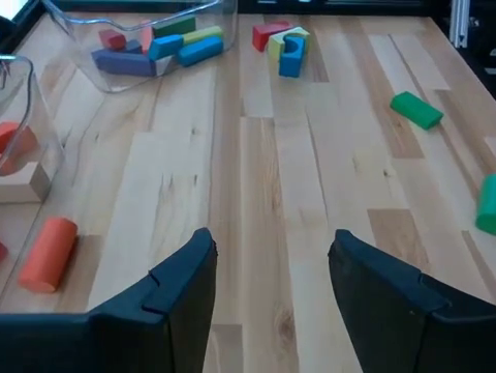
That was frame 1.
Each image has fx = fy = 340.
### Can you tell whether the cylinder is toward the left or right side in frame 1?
left

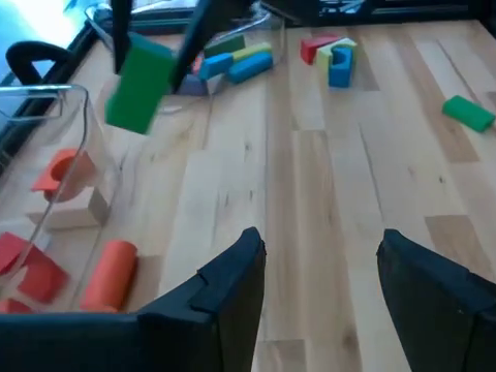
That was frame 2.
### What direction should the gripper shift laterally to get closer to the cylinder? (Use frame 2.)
left

